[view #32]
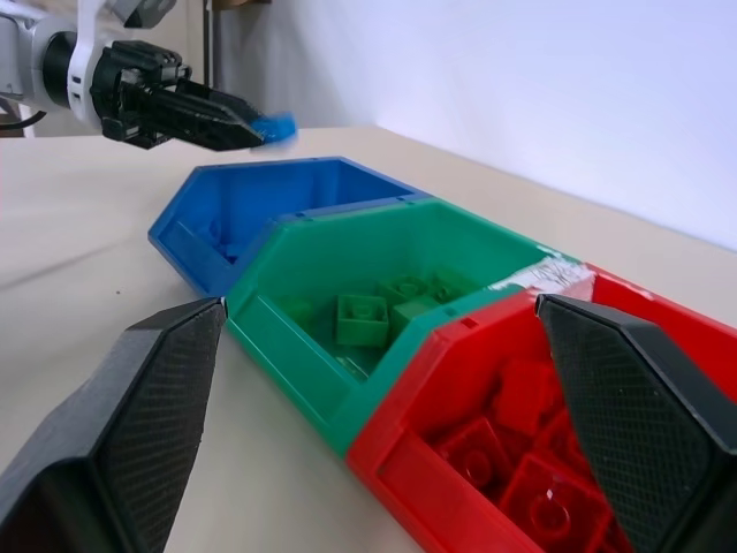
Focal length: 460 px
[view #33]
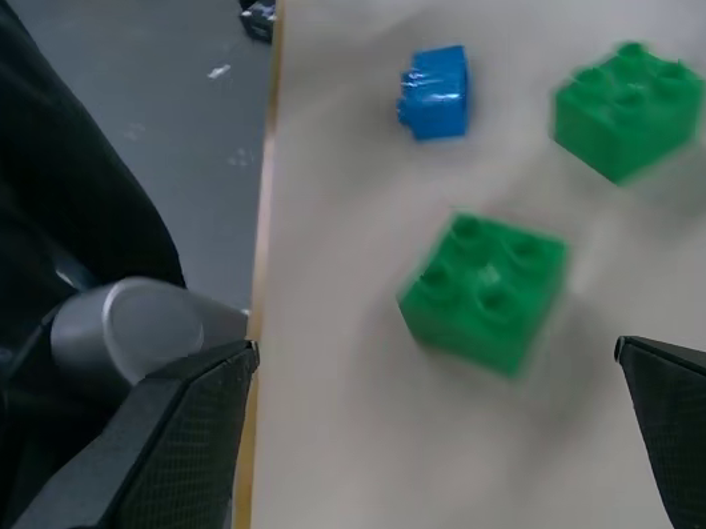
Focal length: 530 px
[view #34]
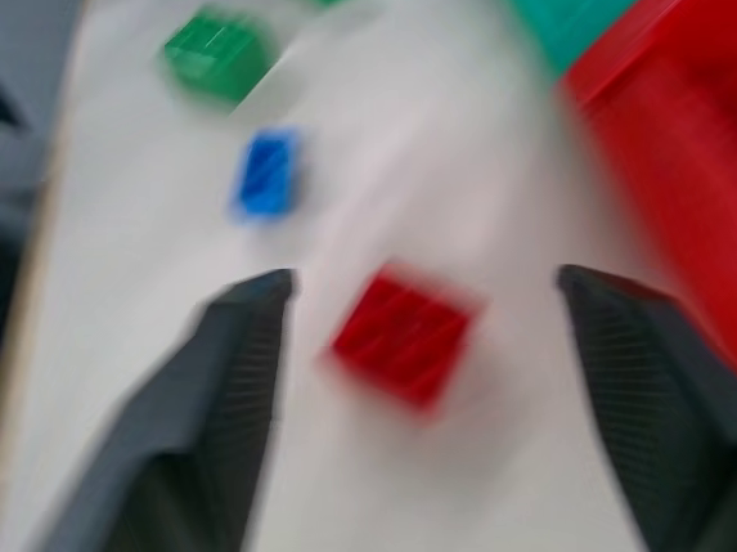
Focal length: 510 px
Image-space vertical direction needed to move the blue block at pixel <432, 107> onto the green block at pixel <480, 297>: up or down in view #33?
down
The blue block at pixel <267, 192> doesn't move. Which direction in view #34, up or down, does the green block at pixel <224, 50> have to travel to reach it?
down
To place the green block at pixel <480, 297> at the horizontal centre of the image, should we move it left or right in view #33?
left
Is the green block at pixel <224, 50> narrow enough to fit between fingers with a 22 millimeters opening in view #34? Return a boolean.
false
